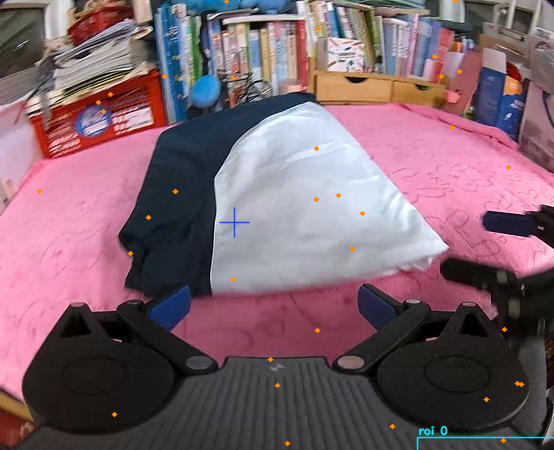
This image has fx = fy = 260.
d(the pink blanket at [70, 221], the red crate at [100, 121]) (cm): 34.8
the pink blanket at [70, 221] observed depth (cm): 25.3
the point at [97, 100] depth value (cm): 42.9
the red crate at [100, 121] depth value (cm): 46.4
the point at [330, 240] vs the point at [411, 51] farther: point at [411, 51]
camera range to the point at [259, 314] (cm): 16.8
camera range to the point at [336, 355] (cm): 14.2
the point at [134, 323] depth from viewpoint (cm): 7.5
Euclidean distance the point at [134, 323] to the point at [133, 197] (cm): 25.4
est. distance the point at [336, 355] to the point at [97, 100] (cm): 63.8
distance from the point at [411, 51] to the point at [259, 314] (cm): 80.9
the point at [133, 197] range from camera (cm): 28.3
